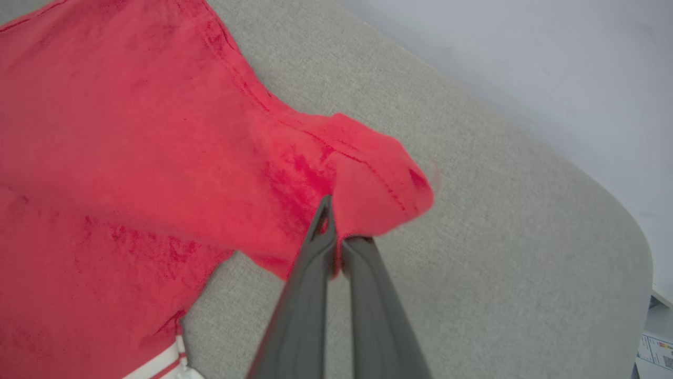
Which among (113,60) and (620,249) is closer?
(113,60)

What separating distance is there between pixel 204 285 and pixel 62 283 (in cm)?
9.6

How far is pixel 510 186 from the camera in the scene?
0.802ft

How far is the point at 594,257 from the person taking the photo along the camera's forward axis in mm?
247

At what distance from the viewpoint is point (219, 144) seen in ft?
0.65

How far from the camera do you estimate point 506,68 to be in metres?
0.35

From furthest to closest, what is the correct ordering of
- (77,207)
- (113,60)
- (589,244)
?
(589,244) > (113,60) > (77,207)

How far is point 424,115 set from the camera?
0.25 meters

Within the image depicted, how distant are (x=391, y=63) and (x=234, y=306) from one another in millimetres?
257

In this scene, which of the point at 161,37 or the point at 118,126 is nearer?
the point at 118,126

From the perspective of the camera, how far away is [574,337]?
0.733 ft

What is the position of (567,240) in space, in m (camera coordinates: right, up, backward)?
(0.229, -0.054, -0.244)

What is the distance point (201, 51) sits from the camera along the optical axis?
0.22 meters

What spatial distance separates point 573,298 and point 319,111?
0.29 metres

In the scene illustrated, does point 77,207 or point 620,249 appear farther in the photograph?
point 620,249

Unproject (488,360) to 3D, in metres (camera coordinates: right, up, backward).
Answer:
(0.126, -0.144, -0.204)

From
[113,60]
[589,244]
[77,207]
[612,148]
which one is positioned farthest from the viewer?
[612,148]

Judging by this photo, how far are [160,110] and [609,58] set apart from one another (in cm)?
46.7

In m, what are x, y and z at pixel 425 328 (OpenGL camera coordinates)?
(0.072, -0.113, -0.200)

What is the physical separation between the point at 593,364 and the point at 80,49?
533mm

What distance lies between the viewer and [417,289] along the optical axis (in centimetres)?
20.5

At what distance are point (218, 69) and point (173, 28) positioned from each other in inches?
2.25

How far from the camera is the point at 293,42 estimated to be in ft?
0.79
